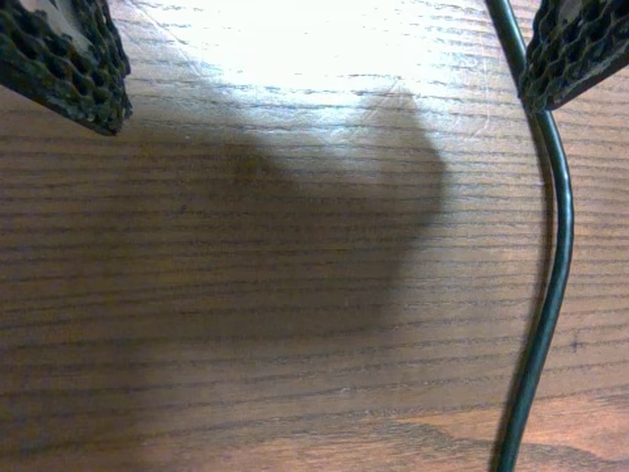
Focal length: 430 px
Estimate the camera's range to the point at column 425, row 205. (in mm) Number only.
124
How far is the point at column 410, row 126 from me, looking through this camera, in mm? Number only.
125
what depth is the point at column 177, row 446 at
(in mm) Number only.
109
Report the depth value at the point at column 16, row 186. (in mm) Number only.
108
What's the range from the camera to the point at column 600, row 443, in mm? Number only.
127
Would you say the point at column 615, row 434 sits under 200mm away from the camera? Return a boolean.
True
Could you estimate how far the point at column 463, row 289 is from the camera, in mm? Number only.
124
